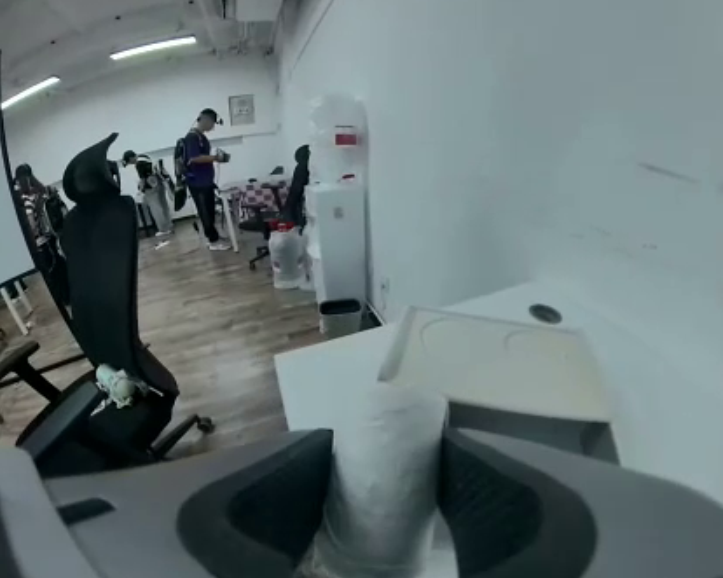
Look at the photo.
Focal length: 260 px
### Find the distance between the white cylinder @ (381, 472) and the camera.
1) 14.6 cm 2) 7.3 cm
2) 7.3 cm

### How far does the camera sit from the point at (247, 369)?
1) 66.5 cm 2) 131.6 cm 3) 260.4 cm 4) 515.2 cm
2) 131.6 cm

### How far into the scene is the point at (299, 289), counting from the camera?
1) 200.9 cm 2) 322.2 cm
1) 200.9 cm

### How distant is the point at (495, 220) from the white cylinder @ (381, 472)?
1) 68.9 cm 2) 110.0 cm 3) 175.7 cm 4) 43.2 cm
1) 68.9 cm

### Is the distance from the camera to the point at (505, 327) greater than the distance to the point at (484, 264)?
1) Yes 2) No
2) No

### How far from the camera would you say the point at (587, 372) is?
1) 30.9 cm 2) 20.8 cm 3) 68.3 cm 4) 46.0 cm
2) 20.8 cm

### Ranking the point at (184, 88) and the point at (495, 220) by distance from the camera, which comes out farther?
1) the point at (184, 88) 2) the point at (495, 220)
1) the point at (184, 88)

